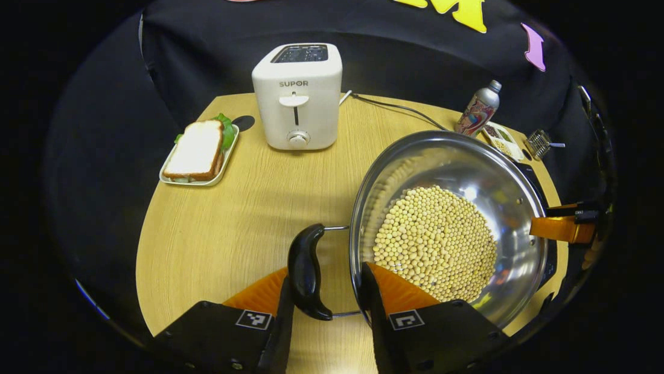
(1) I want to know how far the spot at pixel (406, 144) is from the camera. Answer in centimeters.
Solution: 17.9 centimeters
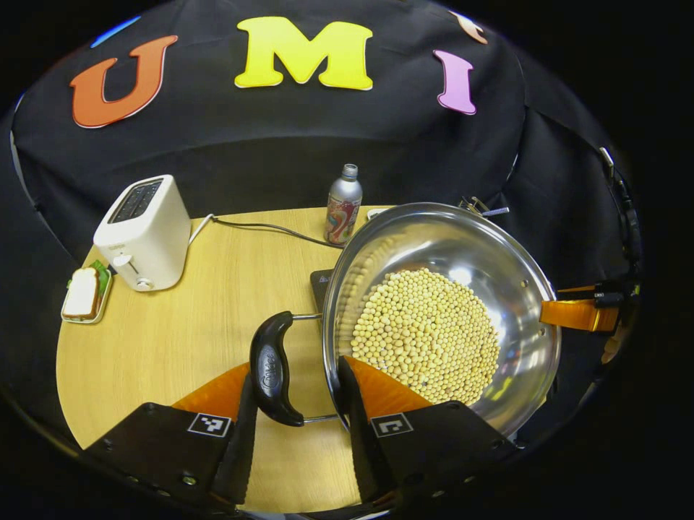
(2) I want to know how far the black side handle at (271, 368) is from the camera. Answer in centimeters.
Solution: 10.8 centimeters
